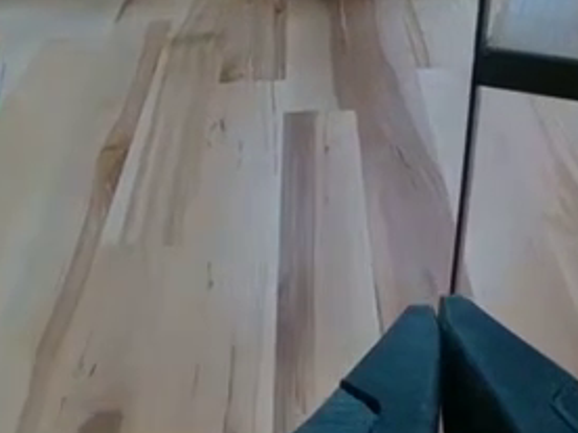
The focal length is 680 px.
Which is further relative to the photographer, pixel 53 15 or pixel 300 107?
pixel 53 15

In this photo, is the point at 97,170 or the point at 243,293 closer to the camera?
the point at 243,293

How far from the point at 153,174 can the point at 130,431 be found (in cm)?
16.0

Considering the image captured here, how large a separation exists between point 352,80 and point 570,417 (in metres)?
0.40

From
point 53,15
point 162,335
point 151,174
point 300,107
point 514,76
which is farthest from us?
point 53,15

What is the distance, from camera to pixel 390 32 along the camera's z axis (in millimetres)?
497

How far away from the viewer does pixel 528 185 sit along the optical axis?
0.35 meters

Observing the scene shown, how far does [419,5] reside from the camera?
528 millimetres

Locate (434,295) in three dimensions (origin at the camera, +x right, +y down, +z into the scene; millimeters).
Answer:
(66, 36, 301)

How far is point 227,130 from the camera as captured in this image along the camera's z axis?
41.2 cm

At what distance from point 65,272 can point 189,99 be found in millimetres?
155

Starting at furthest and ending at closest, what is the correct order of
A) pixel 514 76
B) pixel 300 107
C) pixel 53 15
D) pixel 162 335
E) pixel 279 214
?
pixel 53 15
pixel 300 107
pixel 279 214
pixel 162 335
pixel 514 76

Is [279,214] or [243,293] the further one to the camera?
[279,214]

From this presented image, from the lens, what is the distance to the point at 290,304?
305mm

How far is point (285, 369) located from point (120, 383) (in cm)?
6.6

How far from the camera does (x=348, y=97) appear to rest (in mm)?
432

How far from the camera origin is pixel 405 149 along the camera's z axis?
0.39m

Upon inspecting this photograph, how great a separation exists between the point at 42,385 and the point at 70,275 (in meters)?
0.06

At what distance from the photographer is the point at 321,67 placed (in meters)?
0.46

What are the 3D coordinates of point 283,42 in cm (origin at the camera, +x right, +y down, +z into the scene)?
(-0.3, -12.6, 49.5)

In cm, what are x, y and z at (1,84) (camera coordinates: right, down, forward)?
(-18.7, -8.7, 47.1)

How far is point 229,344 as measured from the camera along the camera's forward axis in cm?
29.1

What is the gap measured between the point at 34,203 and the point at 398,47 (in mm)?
262
